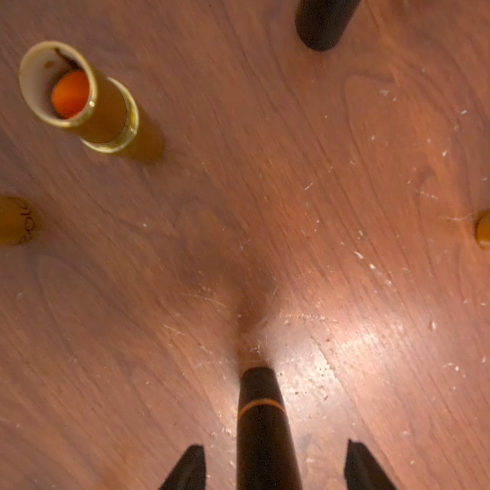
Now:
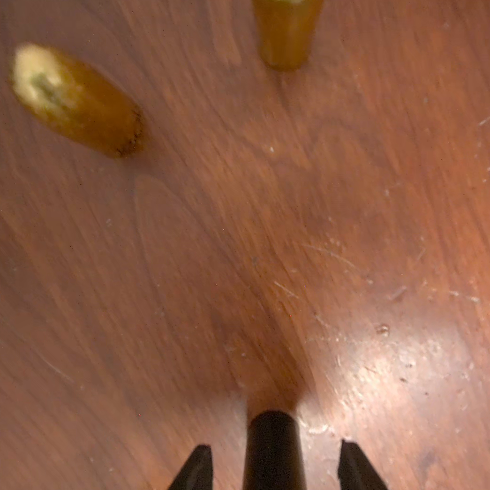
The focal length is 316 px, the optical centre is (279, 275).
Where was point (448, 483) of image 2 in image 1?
[324, 456]
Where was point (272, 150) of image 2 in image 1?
[145, 225]
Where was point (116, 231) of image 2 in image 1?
[27, 302]
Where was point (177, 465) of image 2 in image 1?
[106, 475]
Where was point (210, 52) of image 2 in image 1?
[82, 155]
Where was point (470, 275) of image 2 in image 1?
[316, 301]
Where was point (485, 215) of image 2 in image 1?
[320, 255]
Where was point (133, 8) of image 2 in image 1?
[13, 127]
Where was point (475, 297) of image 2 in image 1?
[322, 317]
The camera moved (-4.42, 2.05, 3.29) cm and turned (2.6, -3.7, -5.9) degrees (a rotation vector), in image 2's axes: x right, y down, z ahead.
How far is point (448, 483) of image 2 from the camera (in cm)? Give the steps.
In image 1: (324, 456)
Lens distortion: small, but non-square pixels can throw off triangulation
Estimated depth ≈ 12.8 cm
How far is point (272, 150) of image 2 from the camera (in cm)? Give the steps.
In image 1: (145, 225)
Lens distortion: small, but non-square pixels can throw off triangulation
Estimated depth ≈ 10.7 cm
